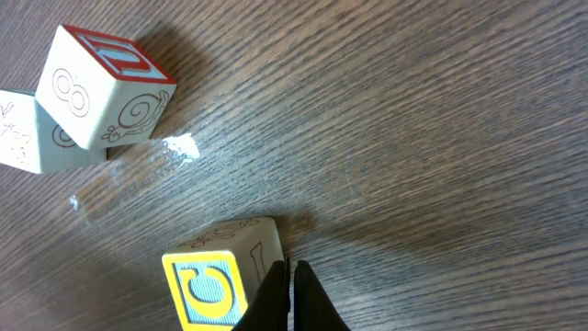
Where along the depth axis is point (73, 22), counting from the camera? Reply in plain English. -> 13.3 centimeters from the camera.
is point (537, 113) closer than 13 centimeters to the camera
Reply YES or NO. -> YES.
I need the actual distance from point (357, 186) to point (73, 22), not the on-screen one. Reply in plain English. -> It's about 14.3 centimeters.
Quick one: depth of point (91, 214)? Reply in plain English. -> Somewhere near 15.3 centimeters.
